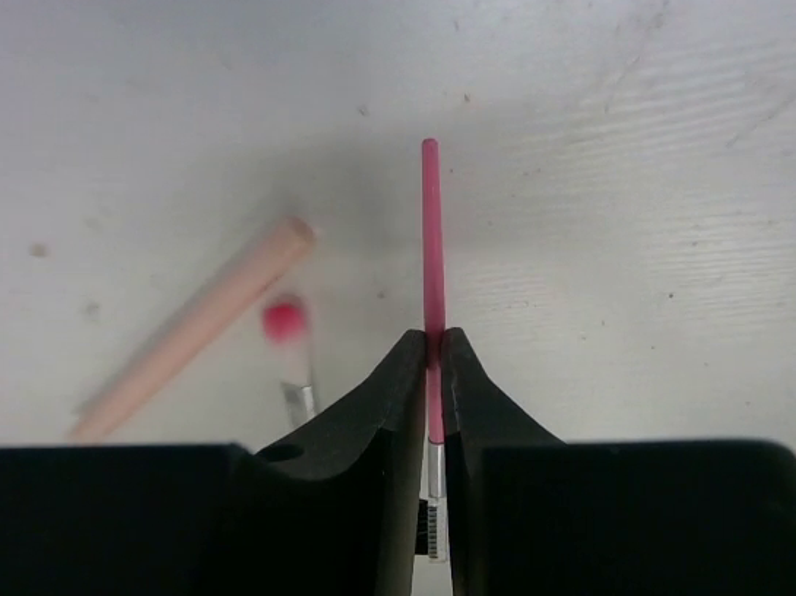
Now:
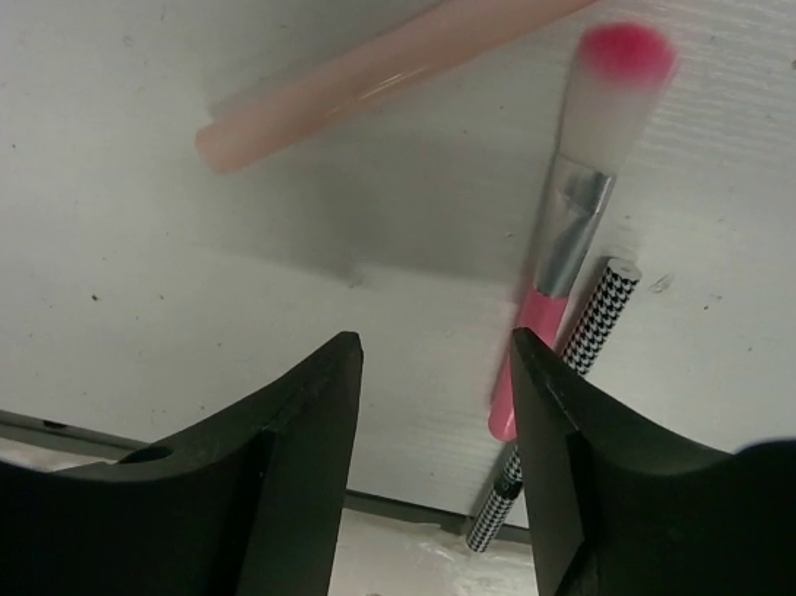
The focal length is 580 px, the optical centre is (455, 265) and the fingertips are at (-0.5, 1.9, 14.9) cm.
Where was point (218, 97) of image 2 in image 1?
[77, 404]
